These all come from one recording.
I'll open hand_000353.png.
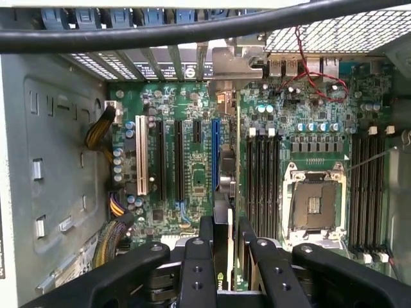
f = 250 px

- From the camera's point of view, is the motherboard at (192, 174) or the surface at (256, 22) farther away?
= motherboard at (192, 174)
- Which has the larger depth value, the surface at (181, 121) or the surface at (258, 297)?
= surface at (181, 121)
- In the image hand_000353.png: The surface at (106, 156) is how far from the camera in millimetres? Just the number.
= 278
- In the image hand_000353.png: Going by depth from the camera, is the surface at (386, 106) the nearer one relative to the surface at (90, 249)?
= Nope.
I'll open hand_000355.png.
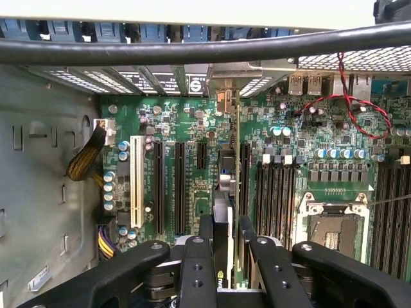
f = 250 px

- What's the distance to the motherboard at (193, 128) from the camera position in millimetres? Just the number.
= 243
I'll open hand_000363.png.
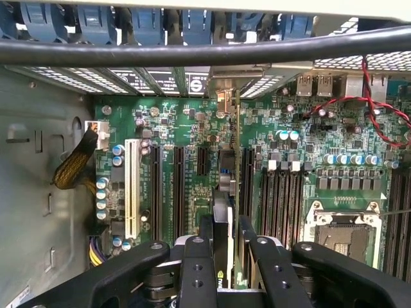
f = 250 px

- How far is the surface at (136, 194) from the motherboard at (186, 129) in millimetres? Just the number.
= 71
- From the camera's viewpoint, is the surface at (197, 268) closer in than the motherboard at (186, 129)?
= Yep.
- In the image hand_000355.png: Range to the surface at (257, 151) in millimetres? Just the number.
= 246
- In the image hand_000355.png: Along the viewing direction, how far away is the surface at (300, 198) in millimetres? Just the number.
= 252
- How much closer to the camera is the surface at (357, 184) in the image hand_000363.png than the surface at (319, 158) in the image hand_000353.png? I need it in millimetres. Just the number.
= 62
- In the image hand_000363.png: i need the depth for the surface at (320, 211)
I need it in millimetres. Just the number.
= 233
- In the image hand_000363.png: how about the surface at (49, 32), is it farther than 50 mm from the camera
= Yep.
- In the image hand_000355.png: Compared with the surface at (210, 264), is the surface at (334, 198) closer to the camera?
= Nope.
